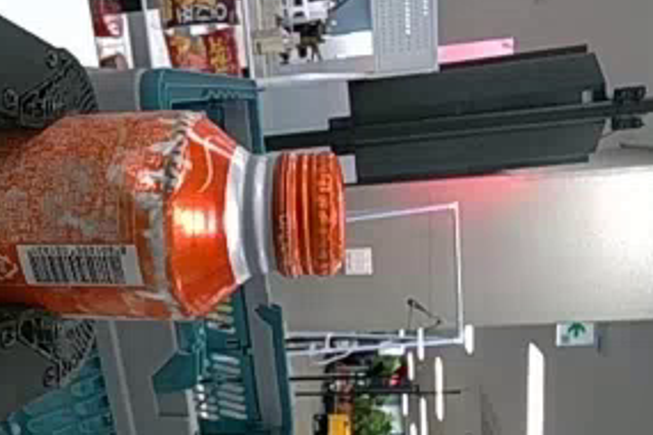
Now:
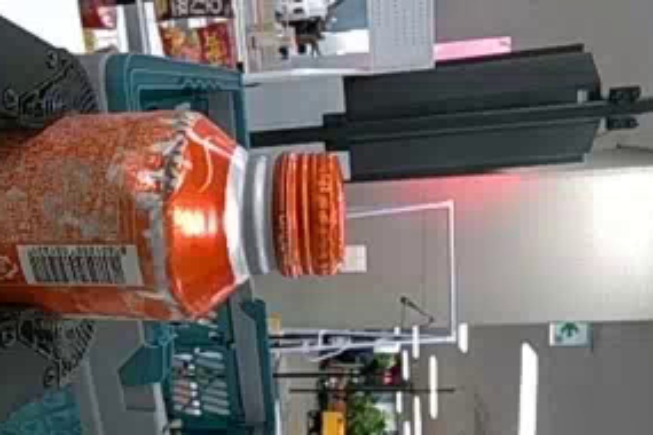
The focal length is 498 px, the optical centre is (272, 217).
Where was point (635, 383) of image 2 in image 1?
[643, 383]
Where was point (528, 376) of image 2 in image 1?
[535, 377]
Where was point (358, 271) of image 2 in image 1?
[364, 273]
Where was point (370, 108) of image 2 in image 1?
[375, 112]
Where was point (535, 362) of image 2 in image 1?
[541, 363]
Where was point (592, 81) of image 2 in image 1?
[597, 81]
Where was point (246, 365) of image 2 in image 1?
[262, 369]
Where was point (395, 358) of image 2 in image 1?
[400, 360]
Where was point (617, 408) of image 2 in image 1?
[625, 408]
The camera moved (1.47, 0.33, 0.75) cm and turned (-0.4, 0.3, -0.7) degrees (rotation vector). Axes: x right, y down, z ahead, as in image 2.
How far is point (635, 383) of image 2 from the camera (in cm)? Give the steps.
Match in image 1: (643, 383)
Lens distortion: small
Corrected for the turn = (643, 383) rotated by (0.4, -0.3, 0.7) degrees = (636, 383)
Disparity in x = 636 - 635 = 1 px, too small to triangulate
Estimated depth ≈ 267.3 cm
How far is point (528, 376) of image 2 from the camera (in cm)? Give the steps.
Match in image 1: (535, 377)
Lens distortion: small
Corrected for the turn = (535, 377) rotated by (0.4, -0.3, 0.7) degrees = (529, 376)
Disparity in x = 529 - 528 = 1 px, too small to triangulate
Estimated depth ≈ 390.6 cm
